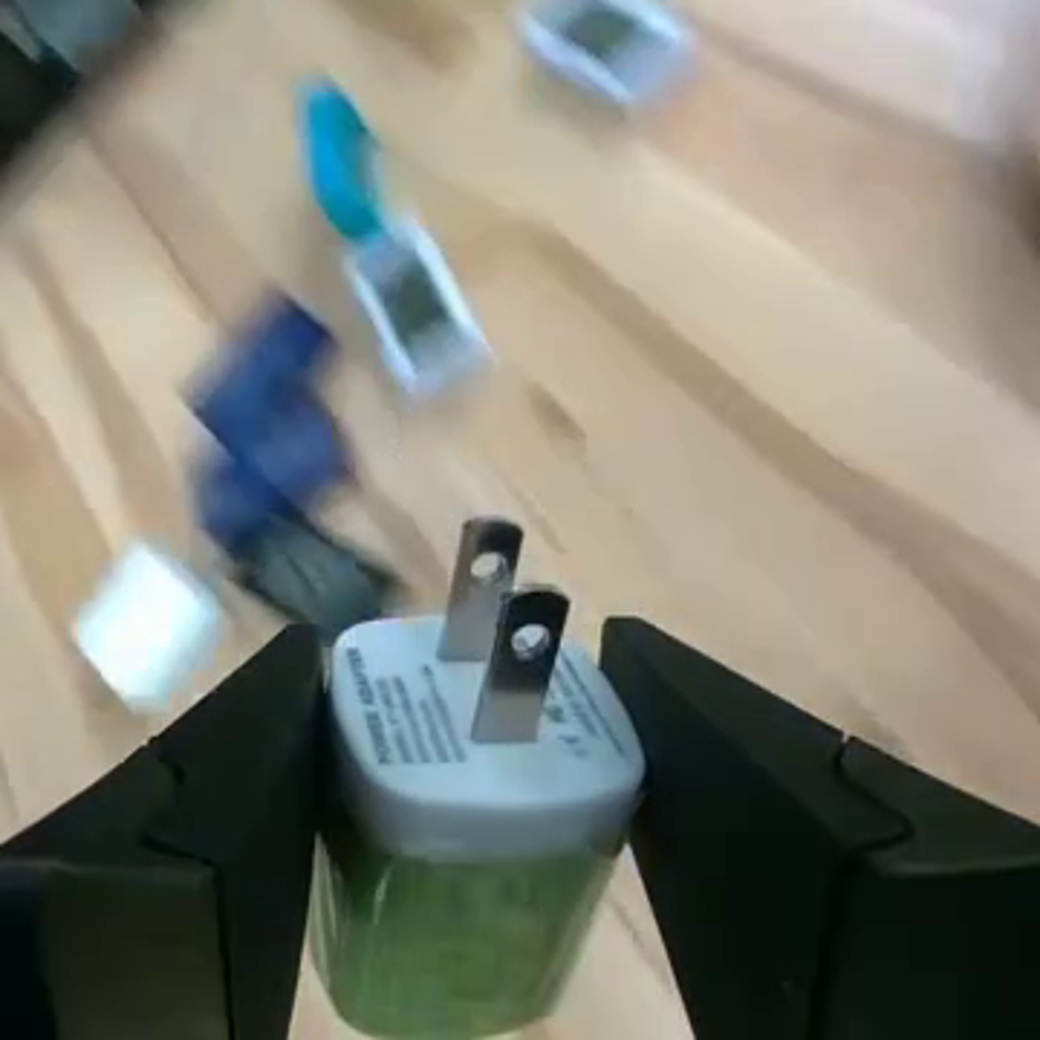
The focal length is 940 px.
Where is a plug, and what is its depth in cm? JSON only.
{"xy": [481, 726], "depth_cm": 9.1}
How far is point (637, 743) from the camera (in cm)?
9.0
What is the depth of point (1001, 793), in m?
0.229
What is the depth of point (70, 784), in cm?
37.2
